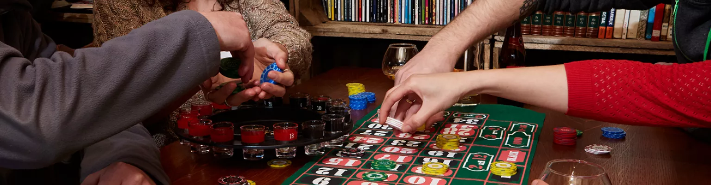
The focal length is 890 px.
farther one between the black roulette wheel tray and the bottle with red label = bottle with red label
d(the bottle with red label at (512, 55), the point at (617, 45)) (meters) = 0.66
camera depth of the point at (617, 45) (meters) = 2.49
